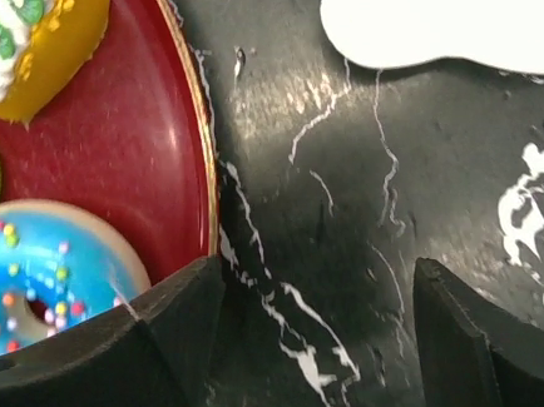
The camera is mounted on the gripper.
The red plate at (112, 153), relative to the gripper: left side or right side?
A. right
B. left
B. left

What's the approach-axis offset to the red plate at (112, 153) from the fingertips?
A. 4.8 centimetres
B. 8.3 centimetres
A. 4.8 centimetres

